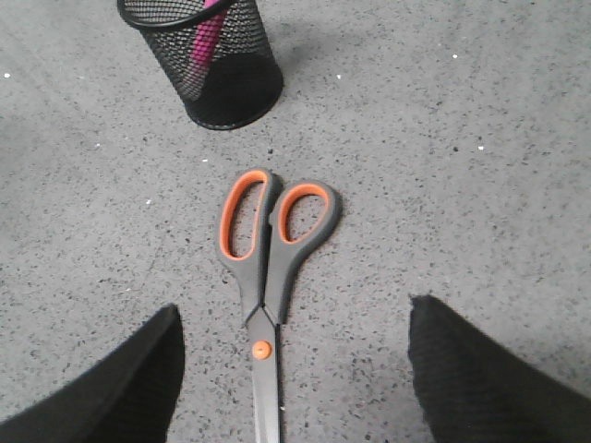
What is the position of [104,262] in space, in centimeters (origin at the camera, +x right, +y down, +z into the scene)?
(-13.2, 3.4, 31.0)

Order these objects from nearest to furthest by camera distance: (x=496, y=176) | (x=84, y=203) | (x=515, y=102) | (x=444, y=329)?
(x=444, y=329) < (x=496, y=176) < (x=515, y=102) < (x=84, y=203)

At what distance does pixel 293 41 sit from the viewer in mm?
389

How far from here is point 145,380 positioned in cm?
8.5

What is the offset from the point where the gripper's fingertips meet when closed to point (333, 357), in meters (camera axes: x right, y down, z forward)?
(0.018, 0.046, 0.124)

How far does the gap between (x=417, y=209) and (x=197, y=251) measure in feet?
0.471

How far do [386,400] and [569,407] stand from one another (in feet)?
0.559

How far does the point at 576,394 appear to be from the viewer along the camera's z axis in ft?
0.230

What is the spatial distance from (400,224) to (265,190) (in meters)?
0.088

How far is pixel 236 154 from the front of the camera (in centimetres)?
33.5

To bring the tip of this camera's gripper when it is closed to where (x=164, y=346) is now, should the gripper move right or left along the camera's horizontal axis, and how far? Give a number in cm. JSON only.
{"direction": "left", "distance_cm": 2.9}

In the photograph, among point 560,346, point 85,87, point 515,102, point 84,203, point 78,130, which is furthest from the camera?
point 85,87

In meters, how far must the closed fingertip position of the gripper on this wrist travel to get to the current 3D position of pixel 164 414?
0.038

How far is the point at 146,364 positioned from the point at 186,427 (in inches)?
7.04

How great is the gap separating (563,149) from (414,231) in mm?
103

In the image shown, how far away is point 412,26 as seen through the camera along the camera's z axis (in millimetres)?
363

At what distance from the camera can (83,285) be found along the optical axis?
0.304 meters

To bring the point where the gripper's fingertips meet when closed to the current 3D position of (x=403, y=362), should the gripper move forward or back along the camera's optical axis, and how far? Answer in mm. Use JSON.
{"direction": "forward", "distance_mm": 114}

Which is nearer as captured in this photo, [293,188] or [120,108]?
[293,188]

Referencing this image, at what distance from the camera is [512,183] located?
27.0cm

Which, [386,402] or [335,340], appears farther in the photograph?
[335,340]

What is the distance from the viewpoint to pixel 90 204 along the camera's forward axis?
34.3cm

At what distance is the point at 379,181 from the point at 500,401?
229 millimetres

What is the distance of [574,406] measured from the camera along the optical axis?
0.067m

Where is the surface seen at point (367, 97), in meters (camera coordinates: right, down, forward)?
(0.051, -0.085, 0.334)

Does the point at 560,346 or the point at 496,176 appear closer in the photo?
the point at 560,346

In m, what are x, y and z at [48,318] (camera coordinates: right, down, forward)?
(-0.163, 0.069, 0.296)
